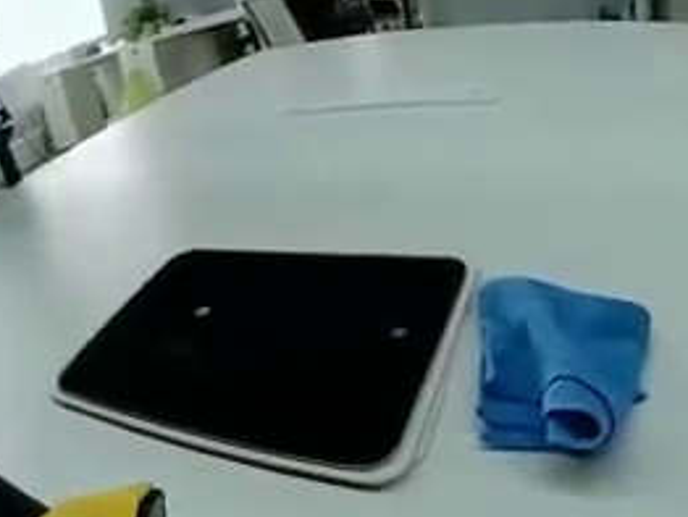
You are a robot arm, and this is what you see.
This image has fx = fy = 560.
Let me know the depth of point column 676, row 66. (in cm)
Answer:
about 64.8 cm
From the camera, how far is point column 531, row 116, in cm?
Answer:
about 54.5 cm
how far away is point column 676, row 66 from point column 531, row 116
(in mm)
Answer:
about 312 mm
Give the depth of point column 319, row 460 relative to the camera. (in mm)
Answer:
about 221 mm
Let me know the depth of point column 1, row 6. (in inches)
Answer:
about 153.6 in
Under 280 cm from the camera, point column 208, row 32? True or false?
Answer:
false
